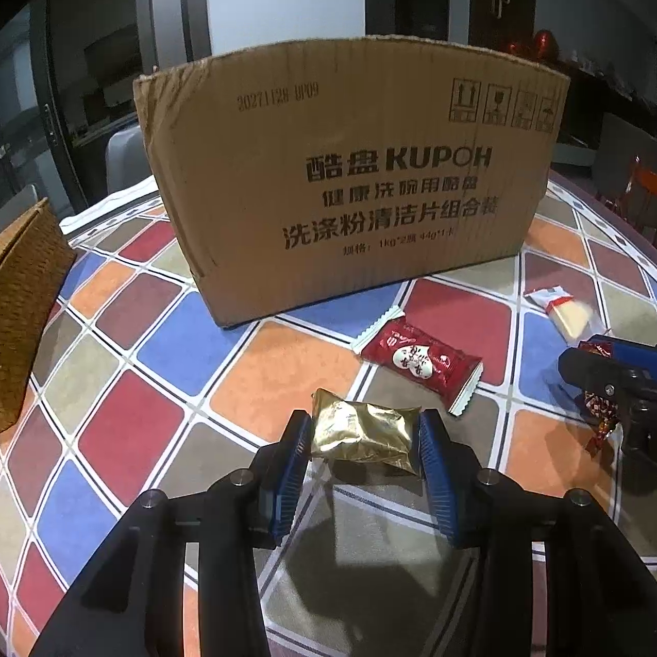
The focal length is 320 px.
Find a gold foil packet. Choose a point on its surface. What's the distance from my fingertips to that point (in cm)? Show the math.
Where the fingertips would meet: pixel (363, 420), depth ≈ 13.1 cm
Gold foil packet: pixel (363, 432), depth ≈ 11.1 cm
Ahead = object depth − fingertip depth = 11.1 − 13.1 = -2.0 cm
Right of the fingertips ≈ 0.0 cm
Down from the fingertips ≈ 0.0 cm
Total distance = √(ahead² + right² + down²) = √((-2.0)² + 0.0² + 0.0²) = 2.0 cm
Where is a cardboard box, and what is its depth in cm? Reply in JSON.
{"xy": [315, 169], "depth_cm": 12.5}
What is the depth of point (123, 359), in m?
0.17
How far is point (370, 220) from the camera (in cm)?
15.9
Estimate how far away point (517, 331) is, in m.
0.18
